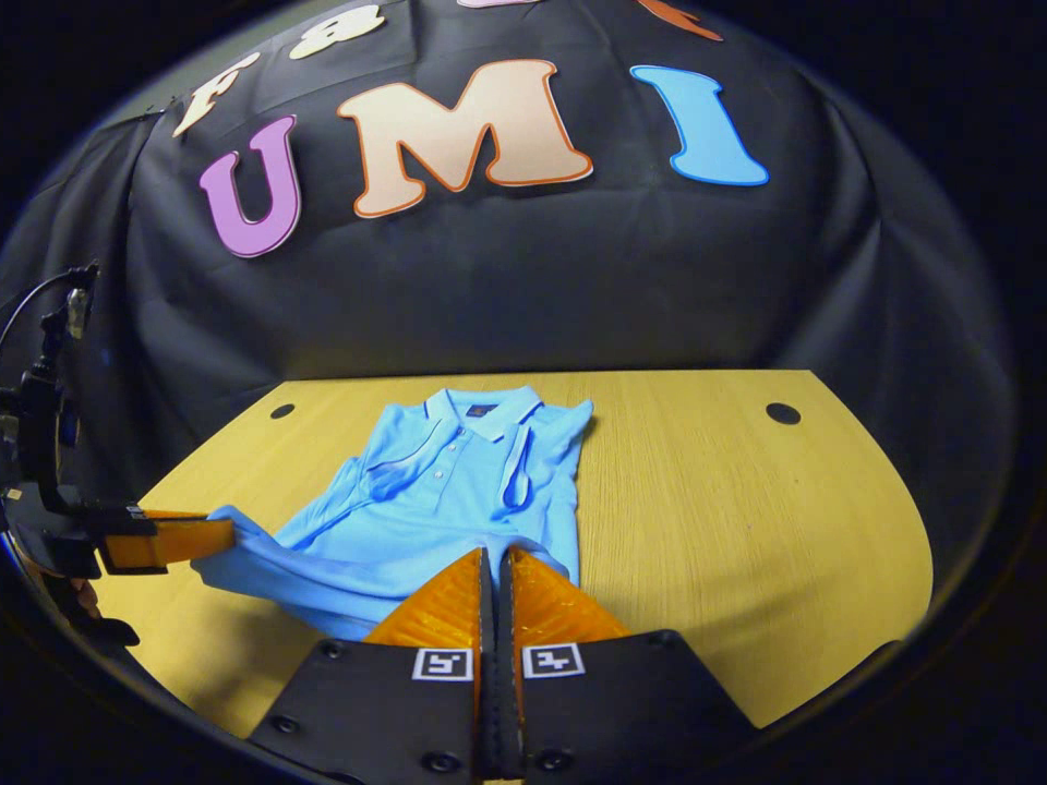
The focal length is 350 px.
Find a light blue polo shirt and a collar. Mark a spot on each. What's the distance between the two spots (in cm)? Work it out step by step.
Light blue polo shirt: pixel (455, 486), depth: about 36.2 cm
Collar: pixel (518, 401), depth: about 47.6 cm
Offset across the image: about 12.7 cm
Depth offset = 47.6 - 36.2 = 11.4 cm
Straight-line distance = sqrt(offset across the image^2 + depth offset^2) = sqrt(12.7^2 + 11.4^2) = 17.1 cm
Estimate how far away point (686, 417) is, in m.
0.403
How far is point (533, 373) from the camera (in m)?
0.565
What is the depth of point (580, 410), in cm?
41.1
